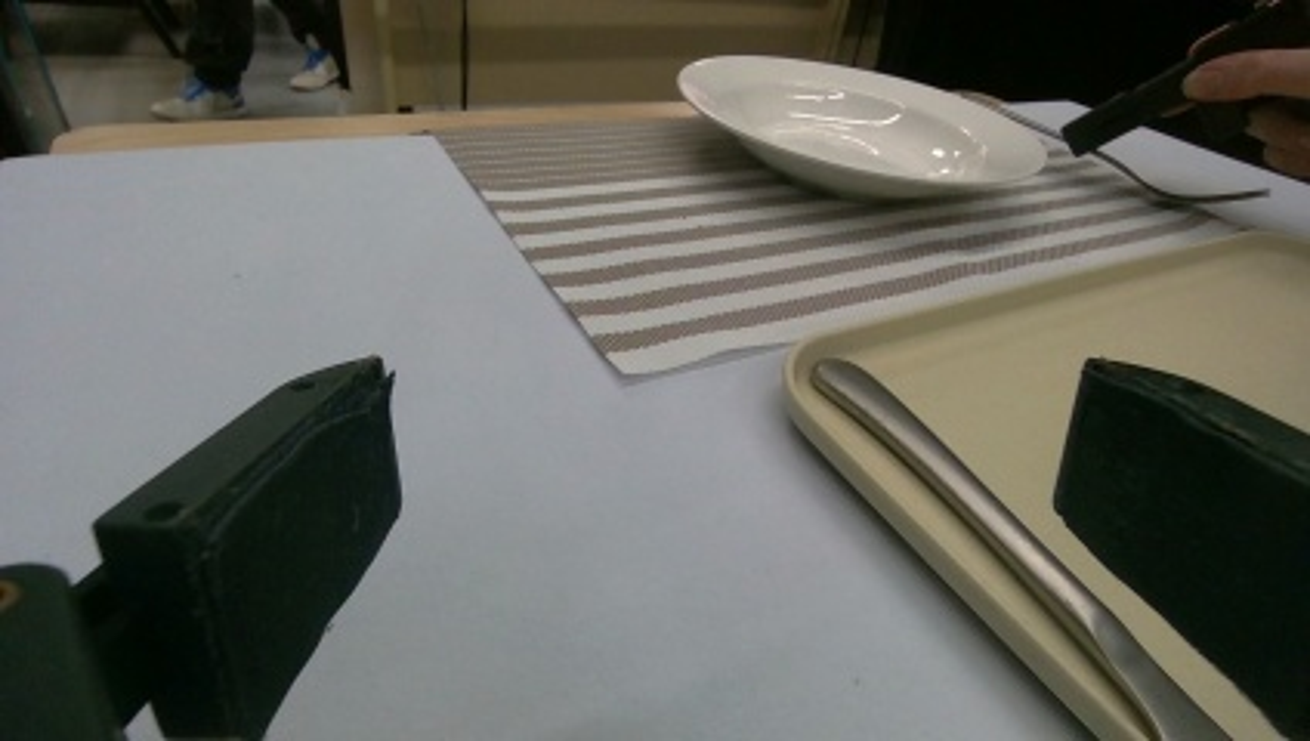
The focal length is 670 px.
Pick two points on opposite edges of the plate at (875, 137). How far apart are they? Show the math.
Physical span ≈ 18.6 cm
Edges: (681, 90), (1023, 175)
Span in pixels = sqrt((1023 - 681)^2 + (175 - 90)^2) = 352 px
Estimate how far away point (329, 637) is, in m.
0.141
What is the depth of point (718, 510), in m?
0.181
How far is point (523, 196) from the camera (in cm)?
32.3
